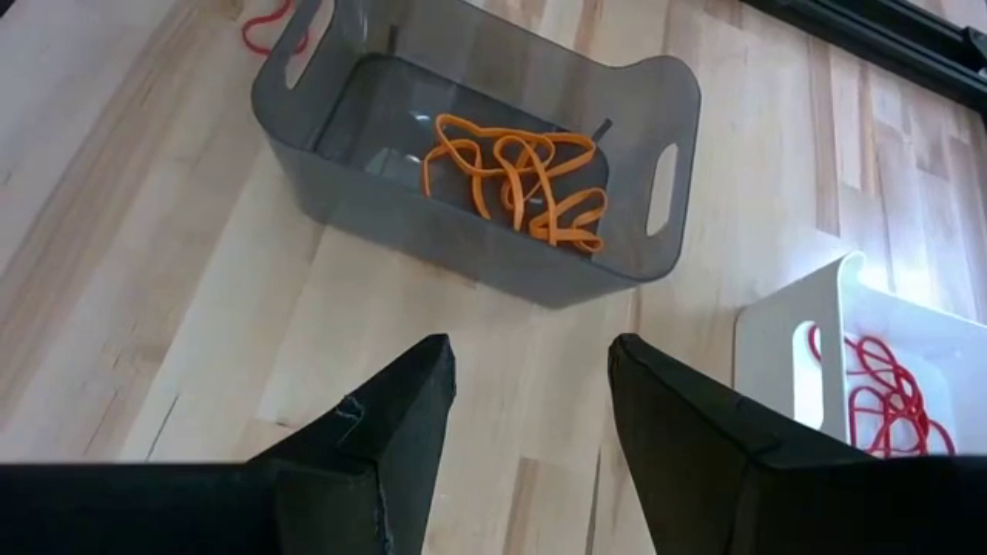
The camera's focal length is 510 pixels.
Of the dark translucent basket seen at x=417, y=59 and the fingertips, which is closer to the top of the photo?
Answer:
the dark translucent basket seen at x=417, y=59
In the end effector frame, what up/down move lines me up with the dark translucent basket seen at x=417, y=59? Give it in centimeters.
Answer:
7.1 cm up
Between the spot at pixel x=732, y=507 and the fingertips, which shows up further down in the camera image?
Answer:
the spot at pixel x=732, y=507
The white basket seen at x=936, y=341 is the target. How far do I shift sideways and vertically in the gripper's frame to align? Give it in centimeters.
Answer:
28.4 cm to the right, then 10.2 cm down
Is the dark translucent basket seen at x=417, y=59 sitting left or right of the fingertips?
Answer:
left
